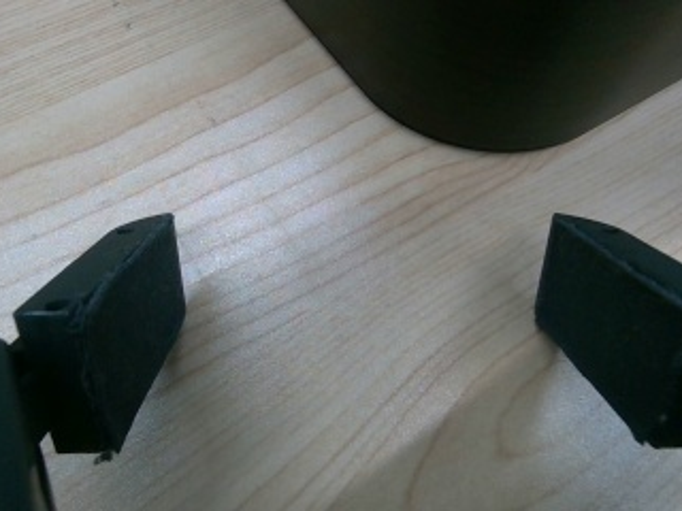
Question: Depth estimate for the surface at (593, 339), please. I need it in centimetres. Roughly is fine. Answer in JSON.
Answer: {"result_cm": 8}

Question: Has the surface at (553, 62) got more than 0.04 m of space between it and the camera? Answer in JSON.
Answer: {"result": true}

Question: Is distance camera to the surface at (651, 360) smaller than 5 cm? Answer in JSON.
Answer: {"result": false}

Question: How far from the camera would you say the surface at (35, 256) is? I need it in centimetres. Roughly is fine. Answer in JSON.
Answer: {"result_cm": 10}

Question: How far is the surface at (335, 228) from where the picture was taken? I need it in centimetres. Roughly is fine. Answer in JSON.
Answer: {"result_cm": 11}

